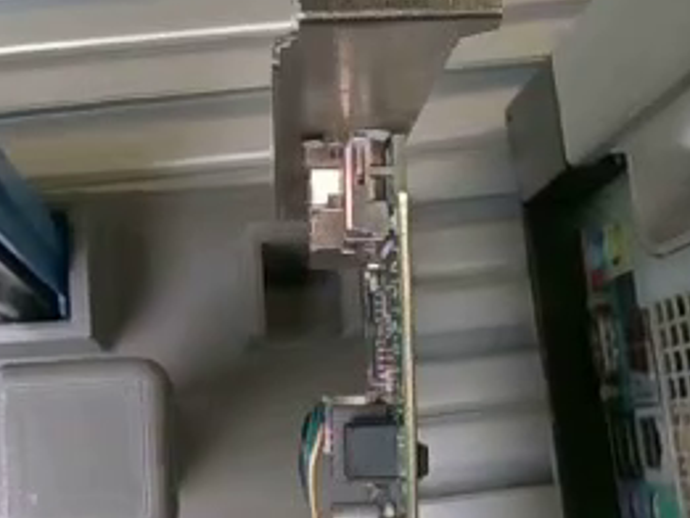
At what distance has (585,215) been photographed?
0.299 metres

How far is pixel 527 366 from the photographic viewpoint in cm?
31.5

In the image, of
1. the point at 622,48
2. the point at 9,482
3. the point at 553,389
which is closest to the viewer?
the point at 9,482

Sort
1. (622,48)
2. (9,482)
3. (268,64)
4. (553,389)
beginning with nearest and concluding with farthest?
(9,482) → (622,48) → (553,389) → (268,64)

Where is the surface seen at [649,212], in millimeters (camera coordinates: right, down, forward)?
(73, -11, 260)

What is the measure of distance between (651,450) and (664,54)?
4.19 inches

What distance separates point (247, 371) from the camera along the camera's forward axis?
0.301 meters

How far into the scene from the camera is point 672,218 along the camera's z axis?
24.8 cm

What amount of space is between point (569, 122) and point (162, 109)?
0.122 metres

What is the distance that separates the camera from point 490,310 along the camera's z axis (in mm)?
317

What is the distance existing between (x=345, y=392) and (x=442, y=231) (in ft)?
0.191

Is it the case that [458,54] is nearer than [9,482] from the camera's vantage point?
No

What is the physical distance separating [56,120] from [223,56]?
2.14 inches

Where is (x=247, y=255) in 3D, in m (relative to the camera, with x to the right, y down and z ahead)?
(-0.029, -0.001, 0.308)

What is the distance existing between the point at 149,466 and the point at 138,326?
0.147m

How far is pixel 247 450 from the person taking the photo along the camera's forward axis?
297mm

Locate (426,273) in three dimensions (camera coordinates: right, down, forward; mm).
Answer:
(24, 5, 317)

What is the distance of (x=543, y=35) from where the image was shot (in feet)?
1.097

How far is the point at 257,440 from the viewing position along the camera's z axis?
0.298 meters

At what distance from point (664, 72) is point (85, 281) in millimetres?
145

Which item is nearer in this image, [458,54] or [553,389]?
[553,389]

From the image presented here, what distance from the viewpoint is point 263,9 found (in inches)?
12.88

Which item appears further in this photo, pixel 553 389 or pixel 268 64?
pixel 268 64
